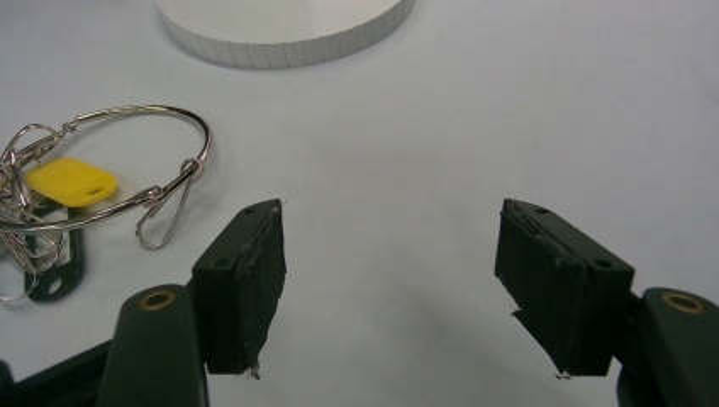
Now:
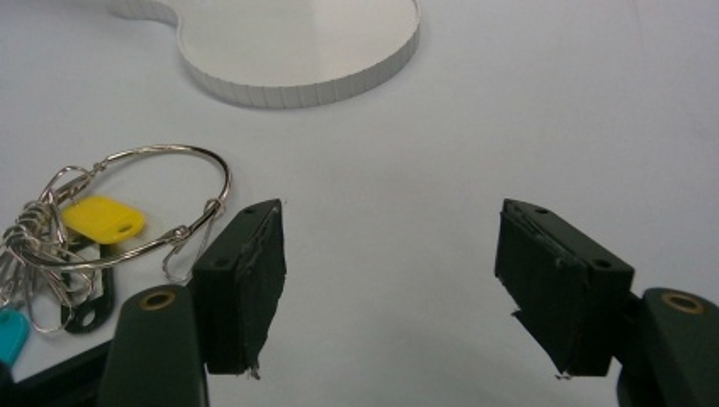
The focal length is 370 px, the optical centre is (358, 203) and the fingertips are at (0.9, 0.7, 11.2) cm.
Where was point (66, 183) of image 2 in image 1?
[31, 144]
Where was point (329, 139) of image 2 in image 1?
[318, 102]
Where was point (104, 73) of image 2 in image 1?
[75, 30]
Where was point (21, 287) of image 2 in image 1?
out of view
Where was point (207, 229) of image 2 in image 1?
[184, 191]
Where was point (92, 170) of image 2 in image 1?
[60, 131]
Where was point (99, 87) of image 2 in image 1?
[69, 44]
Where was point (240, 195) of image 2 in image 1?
[221, 157]
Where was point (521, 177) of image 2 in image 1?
[519, 153]
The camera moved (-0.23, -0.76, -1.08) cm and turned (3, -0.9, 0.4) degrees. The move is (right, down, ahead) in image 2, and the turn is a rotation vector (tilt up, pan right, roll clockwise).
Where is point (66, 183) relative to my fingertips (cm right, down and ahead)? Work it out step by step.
In image 1: (31, 144)
Lens distortion: small
With the camera's turn undone = (31, 144) rotated by (-3, 0.9, -0.4) degrees = (43, 167)
Shift in x = 43 − 66 = -23 px
Pixels from centre = 43 − 358 = -315 px
Depth = (focal length × move right − pixels from centre × move ahead) ÷ shift = (370 × (-0.23) − (-315) × (-1.08)) ÷ (-23) = (-85.1 − 340.2) ÷ (-23) = -425.3 ÷ (-23) = 18.5 cm
Right of the camera ≈ -14.8 cm
Down from the camera ≈ -1.0 cm
From the fingertips = (right, down, depth) − fingertips = (-14.8, -1.0, 18.5) − (0.9, 0.7, 11.2) = (-15.7, -1.7, 7.3) cm
Is that point where the fingertips would close? no
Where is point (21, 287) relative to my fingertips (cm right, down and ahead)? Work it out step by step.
In image 1: out of view, so can't triangulate
Depth ≈ 15.4 cm
Right of the camera ≈ -14.2 cm
Down from the camera ≈ 3.6 cm
From the fingertips = (right, down, depth) − fingertips = (-14.2, 3.6, 15.4) − (0.9, 0.7, 11.2) = (-15.1, 2.9, 4.2) cm
Is that point where the fingertips would close? no
